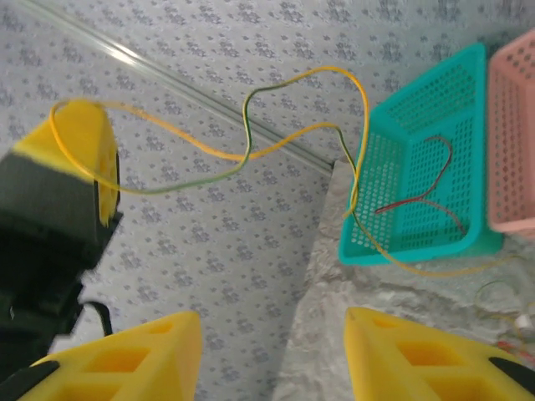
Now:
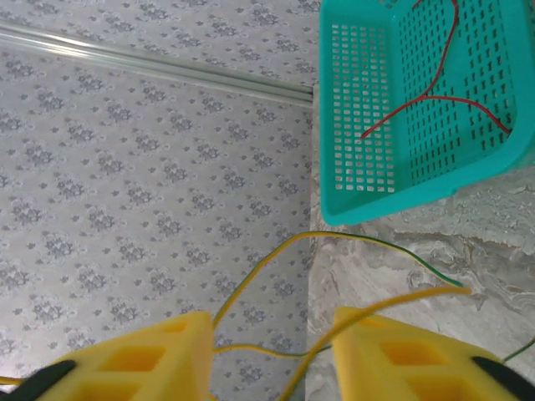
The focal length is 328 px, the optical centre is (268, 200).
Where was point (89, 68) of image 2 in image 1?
[175, 97]
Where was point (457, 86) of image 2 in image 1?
[442, 199]
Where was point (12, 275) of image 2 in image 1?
hidden
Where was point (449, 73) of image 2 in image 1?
[438, 190]
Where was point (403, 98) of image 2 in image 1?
[405, 195]
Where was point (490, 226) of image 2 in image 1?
[445, 287]
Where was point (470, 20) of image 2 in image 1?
[457, 164]
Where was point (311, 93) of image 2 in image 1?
[331, 164]
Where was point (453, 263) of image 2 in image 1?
[417, 307]
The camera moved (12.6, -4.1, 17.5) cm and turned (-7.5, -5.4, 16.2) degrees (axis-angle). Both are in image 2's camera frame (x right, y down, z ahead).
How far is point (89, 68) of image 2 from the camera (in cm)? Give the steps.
Same point in image 1: (175, 97)
Lens distortion: small
Corrected for the turn = (175, 97) rotated by (7.5, 5.4, -16.2) degrees = (173, 79)
Parallax in x = 173 - 89 = 84 px
Pixels from centre = 173 - 268 = -95 px
Depth = (focal length * move right - pixels from centre * move ahead) / parallax = (328 * 12.6 - (-95) * 17.5) / 84 = (4132.8 - (-1662.5)) / 84 = 5795.3 / 84 = 69.0 cm
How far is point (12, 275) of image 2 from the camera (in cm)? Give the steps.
Same point in image 1: hidden, so can't triangulate
Depth ≈ 58.4 cm
